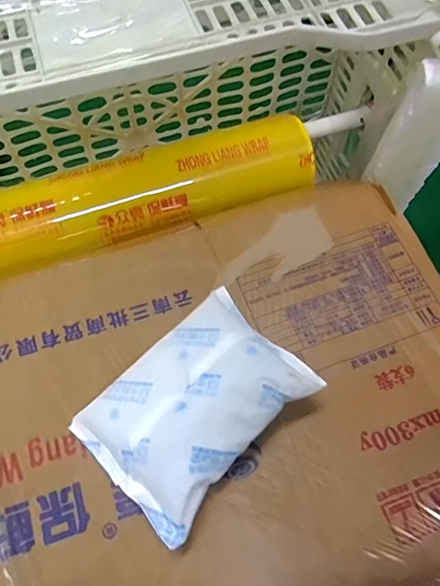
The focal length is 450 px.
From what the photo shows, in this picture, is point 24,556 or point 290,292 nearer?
point 24,556

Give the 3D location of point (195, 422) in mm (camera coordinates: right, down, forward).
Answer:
(-16, 86, 304)

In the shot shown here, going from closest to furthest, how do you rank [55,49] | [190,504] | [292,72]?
[190,504], [55,49], [292,72]

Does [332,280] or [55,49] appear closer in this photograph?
[55,49]

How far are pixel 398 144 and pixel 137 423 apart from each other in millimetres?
345

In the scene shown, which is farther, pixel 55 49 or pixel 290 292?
pixel 290 292

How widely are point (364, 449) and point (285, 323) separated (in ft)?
0.395

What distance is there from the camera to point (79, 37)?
1.146 feet

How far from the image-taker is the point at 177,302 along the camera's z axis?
1.346 ft

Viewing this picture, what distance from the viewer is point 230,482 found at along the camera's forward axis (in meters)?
0.342

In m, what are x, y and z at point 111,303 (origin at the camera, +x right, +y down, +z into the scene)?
(-0.098, 0.010, 0.410)

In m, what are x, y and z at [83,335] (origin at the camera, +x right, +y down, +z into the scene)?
(-0.119, 0.037, 0.394)

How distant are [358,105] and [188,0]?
0.235m

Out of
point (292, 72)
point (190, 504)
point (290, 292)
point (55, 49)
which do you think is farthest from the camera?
point (292, 72)

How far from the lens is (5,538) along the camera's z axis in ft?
1.041

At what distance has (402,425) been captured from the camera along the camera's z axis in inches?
14.35

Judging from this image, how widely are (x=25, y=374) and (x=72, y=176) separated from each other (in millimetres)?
202

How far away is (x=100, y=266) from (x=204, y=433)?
0.203 m

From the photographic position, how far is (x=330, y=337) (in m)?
0.399

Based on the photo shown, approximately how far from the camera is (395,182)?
0.482m

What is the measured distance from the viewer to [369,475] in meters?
0.347

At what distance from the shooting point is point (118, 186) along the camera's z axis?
458 mm

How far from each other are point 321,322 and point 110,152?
0.314 m
